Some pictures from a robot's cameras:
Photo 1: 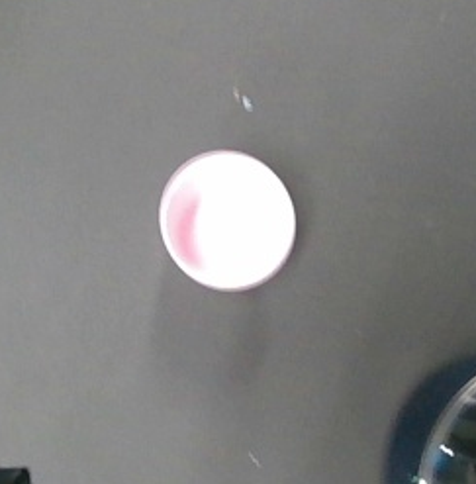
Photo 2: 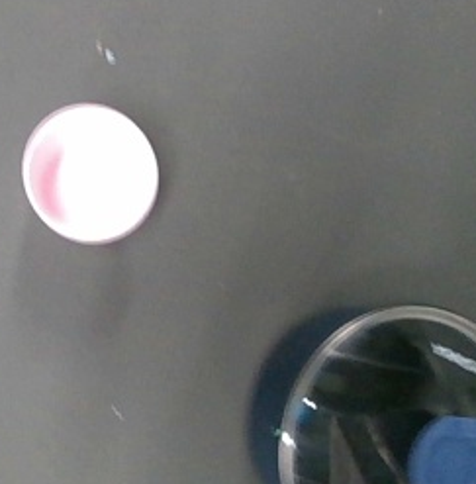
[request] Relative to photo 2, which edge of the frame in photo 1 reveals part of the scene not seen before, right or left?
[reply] left
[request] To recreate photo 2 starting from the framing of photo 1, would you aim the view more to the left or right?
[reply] right
